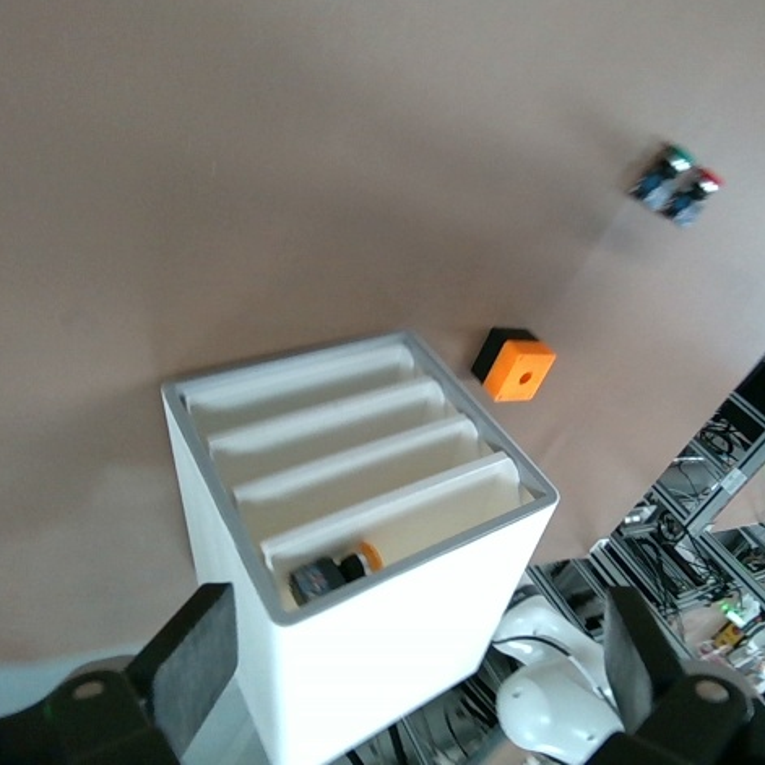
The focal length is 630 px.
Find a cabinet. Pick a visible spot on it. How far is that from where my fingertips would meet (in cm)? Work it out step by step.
Where the fingertips would meet: at (420, 620), depth: about 16.4 cm
Cabinet: at (408, 669), depth: about 64.9 cm
Ahead = object depth - fingertip depth = 64.9 - 16.4 = 48.5 cm
Right of the fingertips: about -4.3 cm
Down from the fingertips: about 23.6 cm
Total distance = sqrt(ahead^2 + right^2 + down^2) = sqrt(48.5^2 + (-4.3)^2 + 23.6^2) = 54.1 cm
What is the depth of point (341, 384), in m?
0.731
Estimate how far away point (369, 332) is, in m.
0.735
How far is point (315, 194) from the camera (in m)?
0.586
